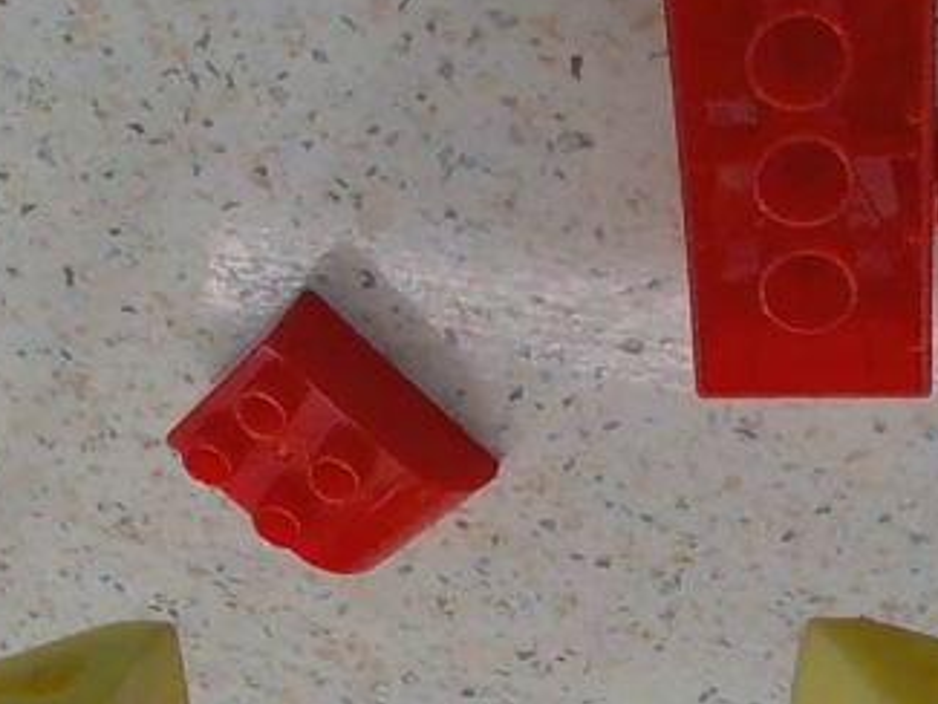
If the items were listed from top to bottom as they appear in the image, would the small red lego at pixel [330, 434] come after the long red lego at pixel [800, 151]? yes
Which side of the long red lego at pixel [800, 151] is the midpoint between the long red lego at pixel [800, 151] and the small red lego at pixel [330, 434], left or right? left
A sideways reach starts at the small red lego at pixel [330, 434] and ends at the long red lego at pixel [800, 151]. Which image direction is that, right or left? right
